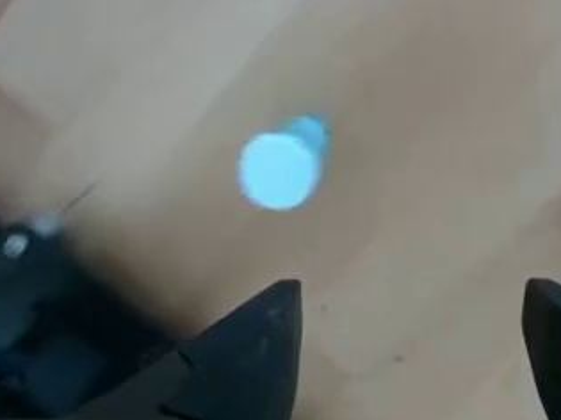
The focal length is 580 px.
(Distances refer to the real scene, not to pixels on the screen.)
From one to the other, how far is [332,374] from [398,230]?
0.09 m

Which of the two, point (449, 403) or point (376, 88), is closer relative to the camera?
point (376, 88)

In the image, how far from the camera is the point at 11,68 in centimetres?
27.4

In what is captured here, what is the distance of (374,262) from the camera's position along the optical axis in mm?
274

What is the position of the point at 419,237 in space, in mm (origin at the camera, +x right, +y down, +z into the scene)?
(66, 13, 266)

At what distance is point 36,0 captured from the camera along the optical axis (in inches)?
10.30

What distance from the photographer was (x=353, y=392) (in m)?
0.30

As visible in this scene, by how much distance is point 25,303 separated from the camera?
0.28m

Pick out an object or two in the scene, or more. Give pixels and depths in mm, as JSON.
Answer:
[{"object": "small green bottle", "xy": [280, 169], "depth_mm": 206}]

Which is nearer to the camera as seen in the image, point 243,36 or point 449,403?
point 243,36

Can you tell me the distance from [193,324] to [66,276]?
0.07 meters

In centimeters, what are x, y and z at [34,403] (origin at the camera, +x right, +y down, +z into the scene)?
(-10.0, 8.0, 25.1)

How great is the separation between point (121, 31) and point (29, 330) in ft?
0.46

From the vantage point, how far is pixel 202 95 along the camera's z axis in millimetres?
262

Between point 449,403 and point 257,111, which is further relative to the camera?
point 449,403

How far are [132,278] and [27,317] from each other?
0.161 feet

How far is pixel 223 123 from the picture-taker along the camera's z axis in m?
0.27

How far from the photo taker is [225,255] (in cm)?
28.7
